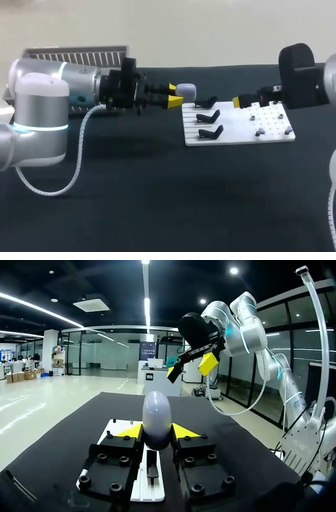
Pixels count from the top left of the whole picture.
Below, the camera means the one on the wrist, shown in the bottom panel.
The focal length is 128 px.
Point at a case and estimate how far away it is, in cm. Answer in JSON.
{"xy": [157, 414], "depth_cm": 9.6}
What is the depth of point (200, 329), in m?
0.274
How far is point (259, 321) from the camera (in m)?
0.308
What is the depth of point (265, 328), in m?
1.944
